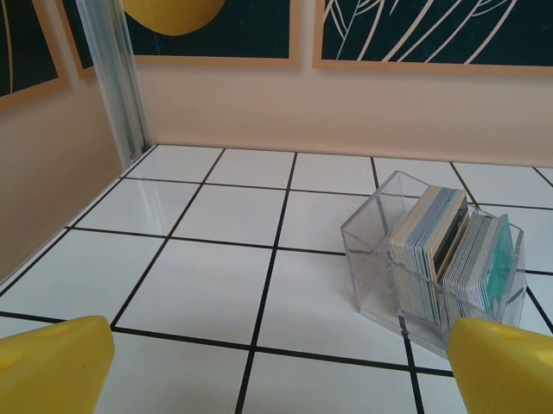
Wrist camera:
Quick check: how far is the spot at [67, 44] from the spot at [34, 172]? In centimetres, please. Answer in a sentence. It's about 16.0 cm.
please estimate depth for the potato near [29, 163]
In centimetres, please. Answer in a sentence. I'd need a view that shows the potato, and this one doesn't.
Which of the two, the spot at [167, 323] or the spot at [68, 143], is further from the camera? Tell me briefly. The spot at [68, 143], by depth.
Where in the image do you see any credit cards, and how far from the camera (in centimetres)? [445, 250], 20.6 cm
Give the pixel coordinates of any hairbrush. I can't find the hairbrush in this picture.
